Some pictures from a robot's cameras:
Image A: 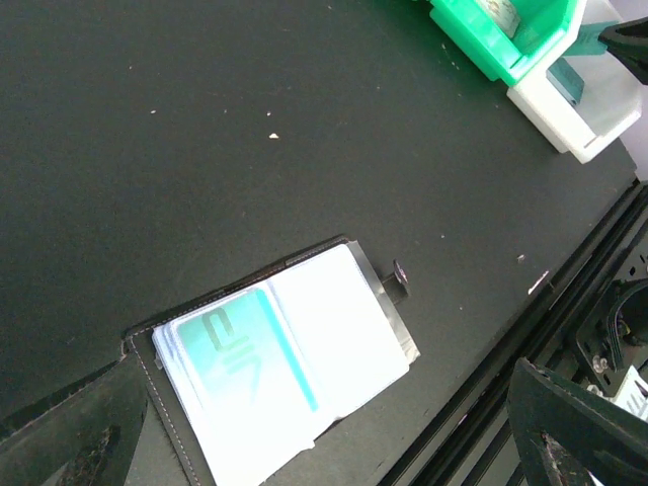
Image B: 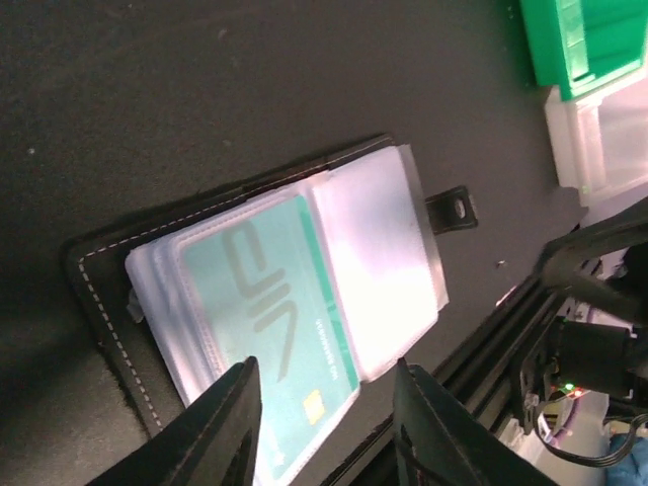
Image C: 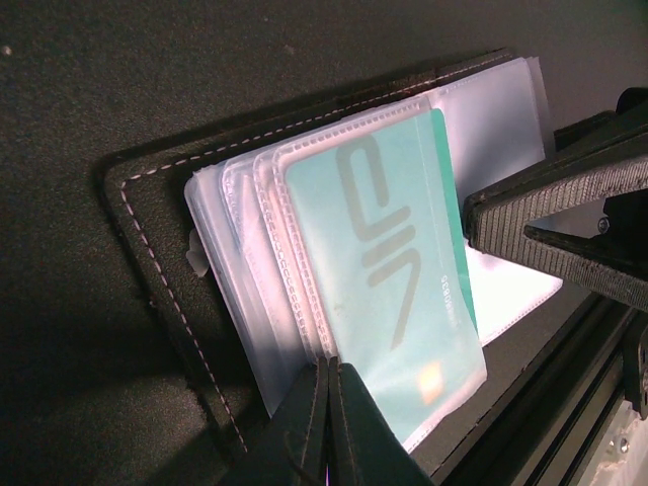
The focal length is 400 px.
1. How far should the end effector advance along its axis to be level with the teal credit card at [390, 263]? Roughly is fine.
2 centimeters
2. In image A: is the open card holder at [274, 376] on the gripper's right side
nope
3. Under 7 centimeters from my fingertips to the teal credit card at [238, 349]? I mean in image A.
nope
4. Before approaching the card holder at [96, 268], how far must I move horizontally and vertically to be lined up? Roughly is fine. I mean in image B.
left by 6 centimeters; up by 2 centimeters
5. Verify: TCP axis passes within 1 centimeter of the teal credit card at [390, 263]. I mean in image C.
nope
